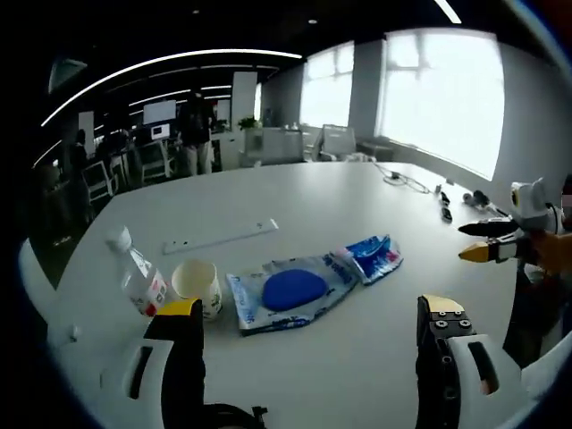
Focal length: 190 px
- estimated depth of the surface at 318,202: 62.6 cm.
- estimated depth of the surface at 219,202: 58.3 cm.
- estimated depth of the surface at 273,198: 62.9 cm.
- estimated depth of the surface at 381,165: 126.0 cm.
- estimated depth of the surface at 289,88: 414.4 cm.
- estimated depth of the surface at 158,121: 206.4 cm.
